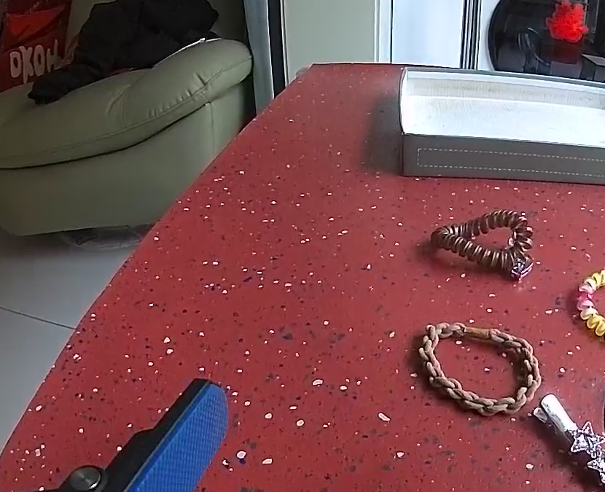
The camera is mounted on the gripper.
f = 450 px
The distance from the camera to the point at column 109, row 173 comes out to 1095mm.
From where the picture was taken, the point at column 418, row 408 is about 185mm away.
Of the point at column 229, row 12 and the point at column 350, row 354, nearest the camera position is the point at column 350, row 354.
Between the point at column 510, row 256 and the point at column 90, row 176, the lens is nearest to the point at column 510, row 256.
